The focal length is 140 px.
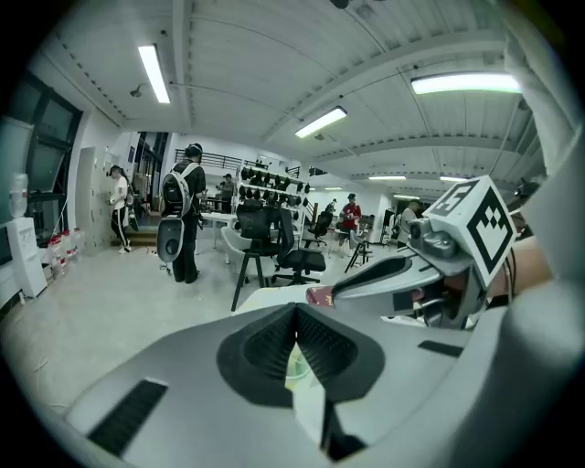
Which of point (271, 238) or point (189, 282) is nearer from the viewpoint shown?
point (189, 282)

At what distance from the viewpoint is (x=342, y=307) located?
138 mm

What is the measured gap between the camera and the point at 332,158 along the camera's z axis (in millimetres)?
3646

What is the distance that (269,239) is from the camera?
7.164 feet

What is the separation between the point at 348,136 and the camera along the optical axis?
8.488 feet

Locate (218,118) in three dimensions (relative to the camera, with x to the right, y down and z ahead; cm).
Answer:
(-162.3, -259.4, 230.6)

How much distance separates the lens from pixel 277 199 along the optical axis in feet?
11.526

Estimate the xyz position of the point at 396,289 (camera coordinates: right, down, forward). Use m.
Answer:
(0.096, 0.050, 0.105)

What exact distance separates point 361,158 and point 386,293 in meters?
4.482

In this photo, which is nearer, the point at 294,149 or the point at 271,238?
the point at 271,238

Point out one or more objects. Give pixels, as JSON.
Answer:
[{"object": "cup", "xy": [297, 366]}]

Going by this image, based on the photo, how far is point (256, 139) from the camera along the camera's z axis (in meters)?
3.235

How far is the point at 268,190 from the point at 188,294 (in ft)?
8.859

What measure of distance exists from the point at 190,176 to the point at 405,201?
23.213ft

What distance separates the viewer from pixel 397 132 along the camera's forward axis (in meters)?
1.924

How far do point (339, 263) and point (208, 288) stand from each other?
8.346 feet

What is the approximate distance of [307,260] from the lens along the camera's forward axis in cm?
155.3

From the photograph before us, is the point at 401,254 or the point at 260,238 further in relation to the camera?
the point at 260,238
